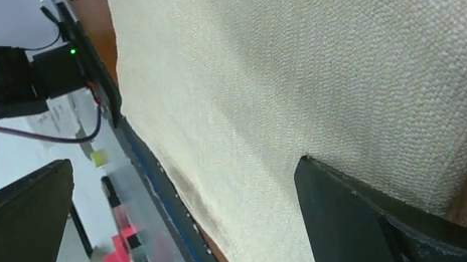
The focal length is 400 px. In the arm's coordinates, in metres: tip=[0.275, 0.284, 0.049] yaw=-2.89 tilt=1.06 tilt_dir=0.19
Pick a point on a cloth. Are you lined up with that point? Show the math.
Cloth: at (302, 12)
Going straight down, the gripper lands at: (265, 127)
Offset right in the image ≈ 0.005 m
Offset up in the image ≈ 0.057 m
Image right, in the arm's axes = (cos(yaw), sin(yaw)) = (cos(-2.89), sin(-2.89)) = (-0.969, -0.249)
Image up, in the arm's axes = (-sin(yaw), cos(yaw)) = (0.249, -0.969)
Move = offset right × image right + offset up × image up = 0.005 × (-0.969, -0.249) + 0.057 × (0.249, -0.969) = (0.009, -0.056) m
Goal = tip + move = (0.275, 0.284) + (0.009, -0.056) = (0.284, 0.228) m
Distance to move = √(0.009² + (-0.056)²) = 0.057 m
Lined up (within 0.02 m)? 0.057 ≥ 0.02, so no
